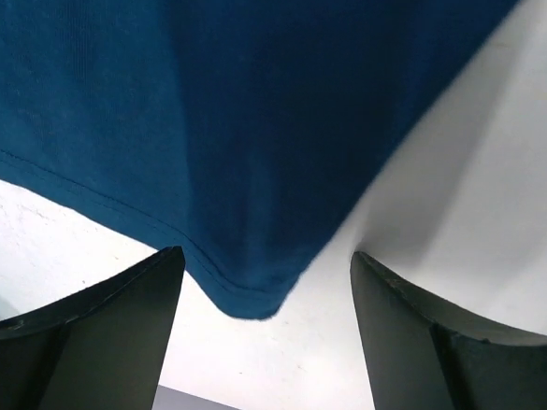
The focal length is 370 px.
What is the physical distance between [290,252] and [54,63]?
0.108 meters

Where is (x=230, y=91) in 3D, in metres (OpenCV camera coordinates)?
(-0.013, -0.034, 0.111)

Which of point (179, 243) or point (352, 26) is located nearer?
point (352, 26)

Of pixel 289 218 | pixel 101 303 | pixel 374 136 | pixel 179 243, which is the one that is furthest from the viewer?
pixel 179 243

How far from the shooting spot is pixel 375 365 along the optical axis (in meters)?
0.110

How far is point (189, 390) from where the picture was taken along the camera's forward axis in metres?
0.357

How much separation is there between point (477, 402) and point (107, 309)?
7.9 cm

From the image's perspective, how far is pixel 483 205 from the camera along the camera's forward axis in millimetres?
116

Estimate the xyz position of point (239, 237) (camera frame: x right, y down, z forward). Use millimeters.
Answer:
(-14, 14, 155)

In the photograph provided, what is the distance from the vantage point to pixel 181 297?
0.217 metres

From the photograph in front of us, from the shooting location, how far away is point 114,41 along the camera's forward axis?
0.109 meters

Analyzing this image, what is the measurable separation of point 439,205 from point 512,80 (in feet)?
0.144

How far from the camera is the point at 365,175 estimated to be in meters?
0.120

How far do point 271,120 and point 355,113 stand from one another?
0.084 feet

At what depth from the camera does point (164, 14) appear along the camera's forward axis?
0.099m

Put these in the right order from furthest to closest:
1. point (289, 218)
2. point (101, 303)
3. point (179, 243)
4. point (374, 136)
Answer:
point (179, 243) → point (289, 218) → point (374, 136) → point (101, 303)

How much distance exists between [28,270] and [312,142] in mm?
231

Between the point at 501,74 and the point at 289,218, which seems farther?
the point at 289,218

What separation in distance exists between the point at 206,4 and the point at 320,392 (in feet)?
0.860

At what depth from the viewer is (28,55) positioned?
12.1 centimetres

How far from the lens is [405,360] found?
0.084m

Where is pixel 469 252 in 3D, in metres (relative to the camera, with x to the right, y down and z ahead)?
(0.071, 0.017, 0.131)

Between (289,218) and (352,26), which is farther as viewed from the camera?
(289,218)
